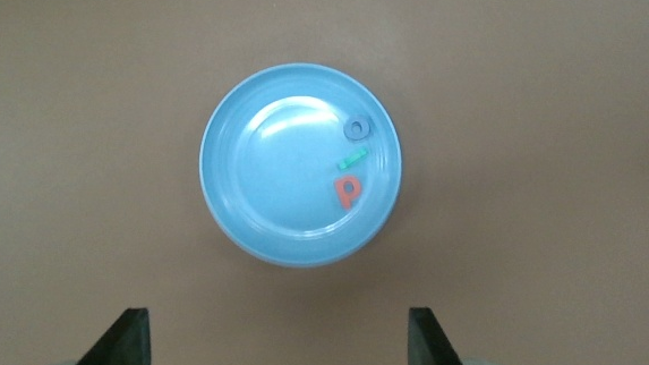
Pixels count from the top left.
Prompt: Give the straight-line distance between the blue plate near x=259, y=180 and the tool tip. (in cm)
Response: Distance is 29.0 cm.

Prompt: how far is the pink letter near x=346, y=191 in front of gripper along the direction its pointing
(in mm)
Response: 284 mm along the approach axis.

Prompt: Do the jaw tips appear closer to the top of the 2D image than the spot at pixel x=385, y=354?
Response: Yes.

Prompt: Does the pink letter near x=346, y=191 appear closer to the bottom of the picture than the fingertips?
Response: No.

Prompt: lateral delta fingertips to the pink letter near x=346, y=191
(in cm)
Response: 4.8 cm to the right.

